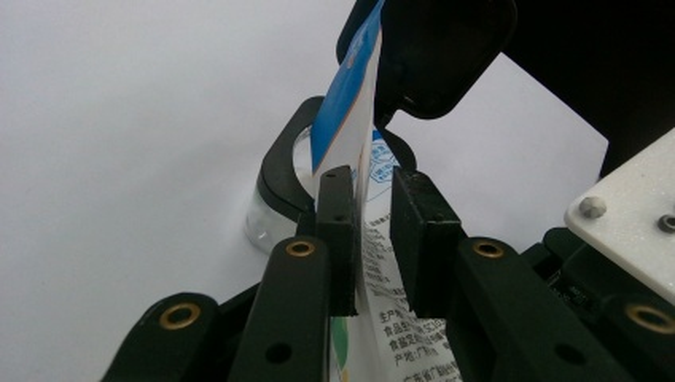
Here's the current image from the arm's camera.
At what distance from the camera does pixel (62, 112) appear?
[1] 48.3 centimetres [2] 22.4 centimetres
2
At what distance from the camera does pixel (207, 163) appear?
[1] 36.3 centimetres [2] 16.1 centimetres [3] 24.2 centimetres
3
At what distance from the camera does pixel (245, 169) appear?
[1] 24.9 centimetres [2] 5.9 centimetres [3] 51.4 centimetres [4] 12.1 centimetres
1
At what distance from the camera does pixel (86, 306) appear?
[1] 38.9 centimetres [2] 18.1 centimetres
2
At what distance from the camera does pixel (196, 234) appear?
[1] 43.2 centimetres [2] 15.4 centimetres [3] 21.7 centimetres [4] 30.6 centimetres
3
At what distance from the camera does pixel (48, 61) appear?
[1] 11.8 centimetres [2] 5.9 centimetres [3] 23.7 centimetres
3
